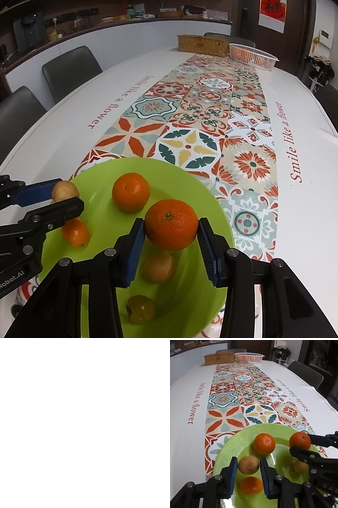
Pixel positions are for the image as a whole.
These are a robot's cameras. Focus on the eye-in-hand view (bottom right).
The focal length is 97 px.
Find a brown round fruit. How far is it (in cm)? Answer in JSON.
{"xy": [248, 465], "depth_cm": 10.9}
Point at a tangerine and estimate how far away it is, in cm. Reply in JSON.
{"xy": [264, 443], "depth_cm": 16.3}
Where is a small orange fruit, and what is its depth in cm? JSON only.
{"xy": [251, 485], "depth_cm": 12.6}
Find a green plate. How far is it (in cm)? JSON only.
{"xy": [232, 447], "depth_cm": 17.4}
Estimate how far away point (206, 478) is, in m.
0.154
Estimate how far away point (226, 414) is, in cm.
25.3
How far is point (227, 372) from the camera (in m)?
0.469
